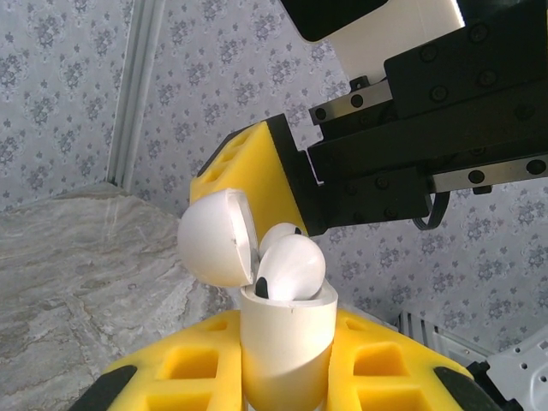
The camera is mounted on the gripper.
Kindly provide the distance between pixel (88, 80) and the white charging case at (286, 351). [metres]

Straight line: 0.735 meters.

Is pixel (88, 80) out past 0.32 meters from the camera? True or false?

True.

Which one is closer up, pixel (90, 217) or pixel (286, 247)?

Looks like pixel (286, 247).

